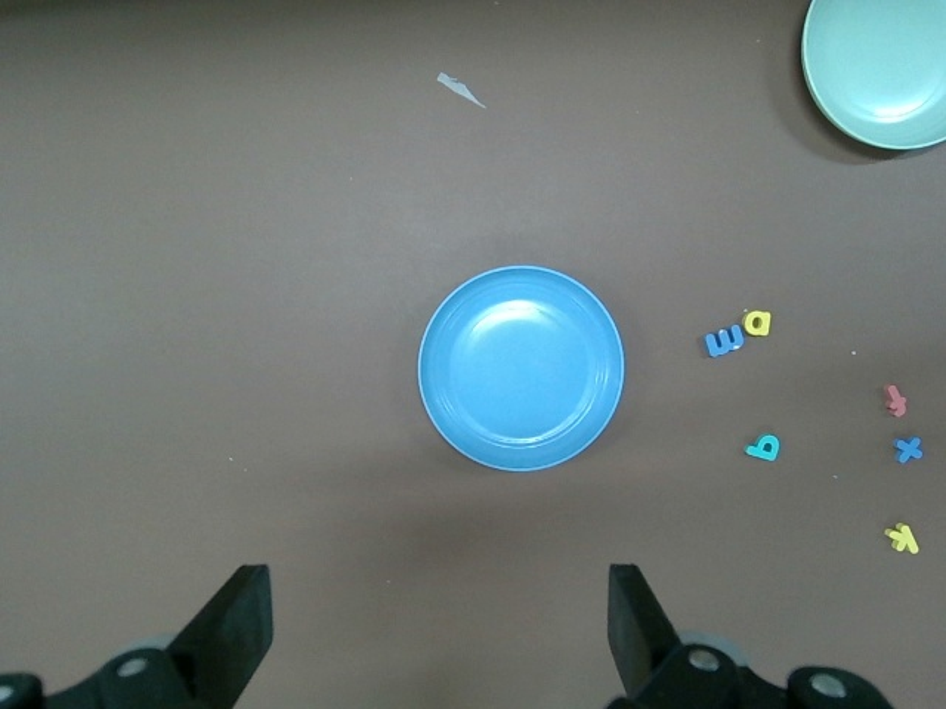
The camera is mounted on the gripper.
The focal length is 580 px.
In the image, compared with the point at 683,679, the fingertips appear higher.
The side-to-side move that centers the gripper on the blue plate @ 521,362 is 0.05 m to the right.
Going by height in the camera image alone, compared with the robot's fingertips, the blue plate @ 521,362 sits higher.
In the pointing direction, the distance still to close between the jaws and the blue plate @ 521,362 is 0.40 m.
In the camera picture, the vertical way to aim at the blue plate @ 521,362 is up.
